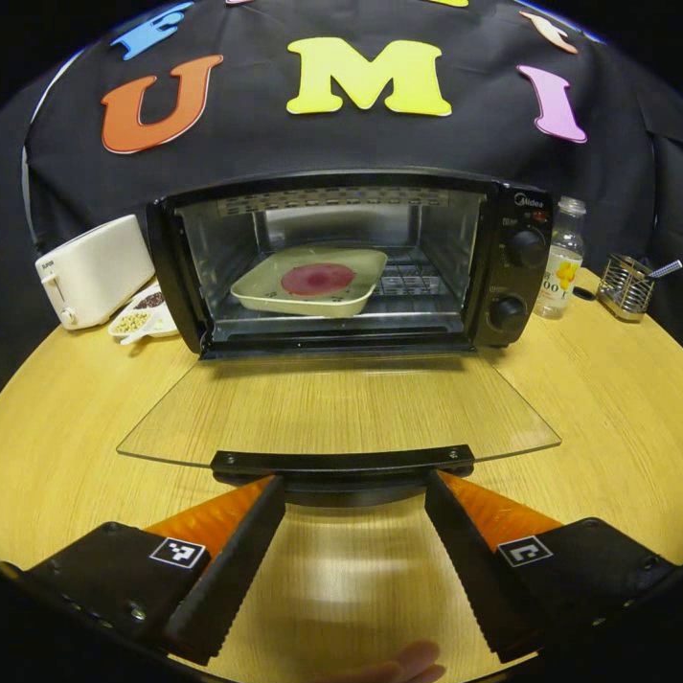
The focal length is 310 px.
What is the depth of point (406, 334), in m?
0.272
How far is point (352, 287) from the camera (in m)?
0.294
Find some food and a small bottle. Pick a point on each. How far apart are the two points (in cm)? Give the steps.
Food: pixel (316, 279), depth: about 31.5 cm
Small bottle: pixel (572, 209), depth: about 26.4 cm
Difference in the image plane: about 32.2 cm
Depth difference = 31.5 - 26.4 = 5.1 cm
Total distance = sqrt(difference in the image plane^2 + depth difference^2) = sqrt(32.2^2 + 5.1^2) = 32.6 cm
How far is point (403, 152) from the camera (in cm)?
48.4
